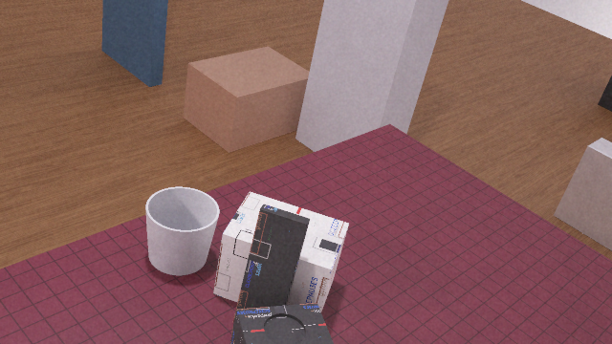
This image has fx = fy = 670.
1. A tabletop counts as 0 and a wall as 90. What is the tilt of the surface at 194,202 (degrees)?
85
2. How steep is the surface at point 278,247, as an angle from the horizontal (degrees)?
78
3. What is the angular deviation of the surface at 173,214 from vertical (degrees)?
6
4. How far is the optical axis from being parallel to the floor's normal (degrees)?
57
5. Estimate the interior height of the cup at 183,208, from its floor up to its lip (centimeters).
5.6
